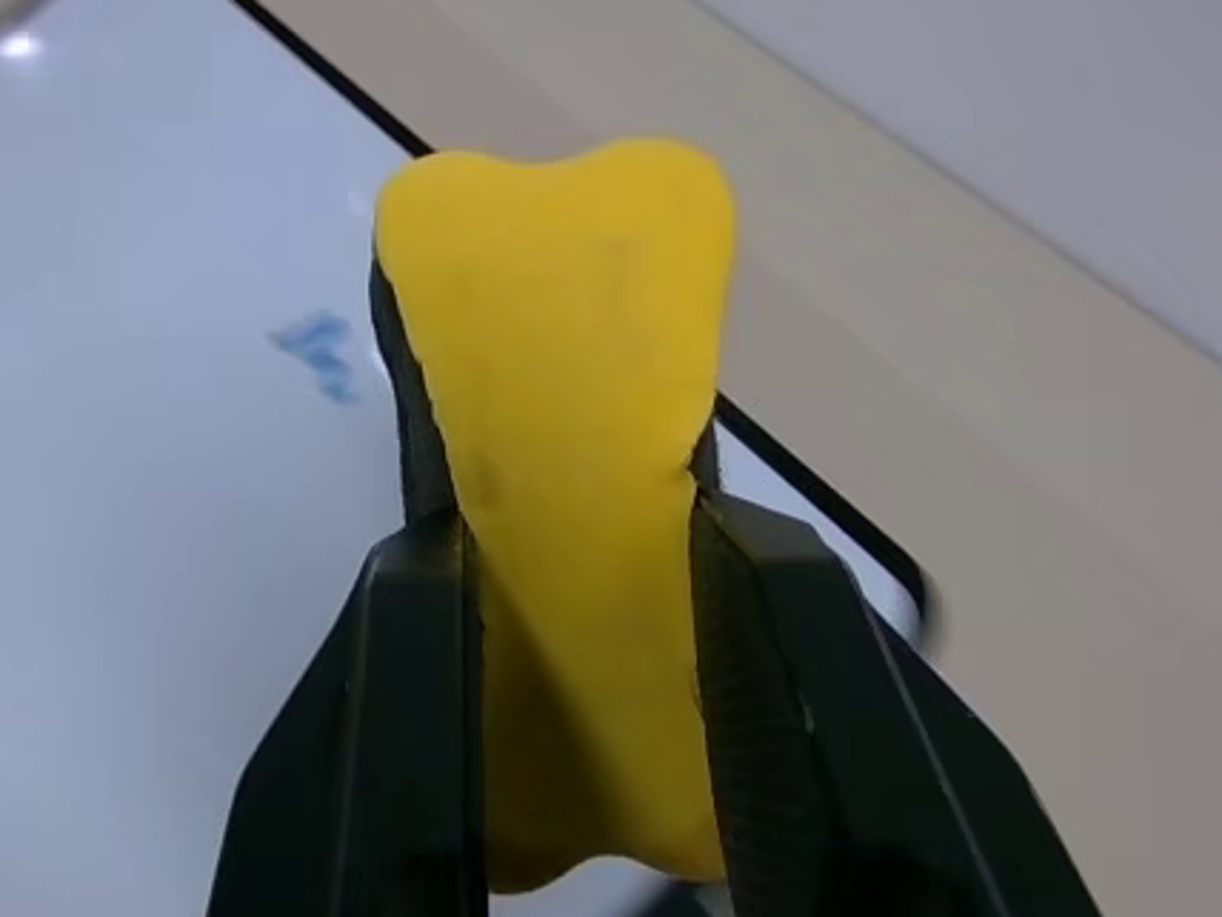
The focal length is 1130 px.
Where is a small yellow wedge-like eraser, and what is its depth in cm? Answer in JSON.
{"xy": [558, 287], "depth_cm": 10.4}
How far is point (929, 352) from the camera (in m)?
0.281
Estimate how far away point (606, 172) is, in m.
0.110
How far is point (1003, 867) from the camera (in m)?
0.063
